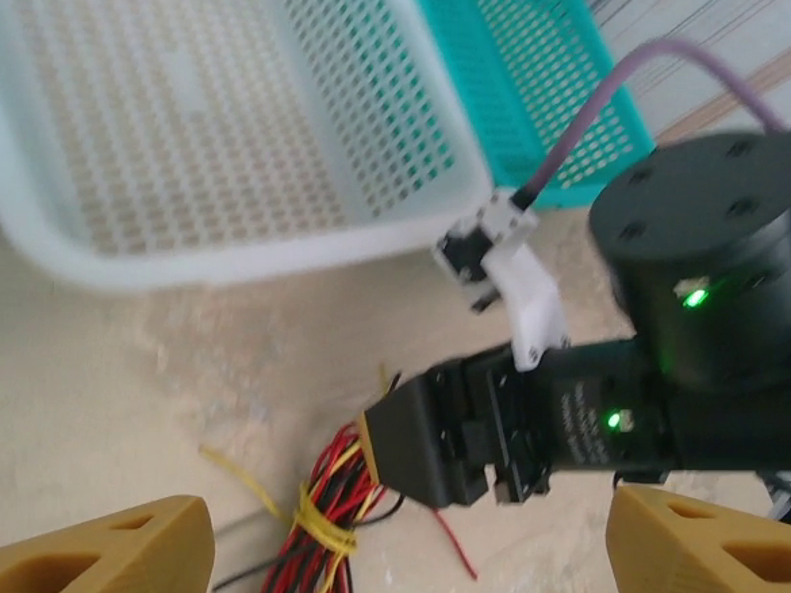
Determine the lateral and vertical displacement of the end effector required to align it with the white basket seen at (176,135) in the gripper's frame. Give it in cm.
14.7 cm left, 3.1 cm up.

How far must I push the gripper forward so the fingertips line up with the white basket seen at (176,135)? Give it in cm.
28.5 cm.

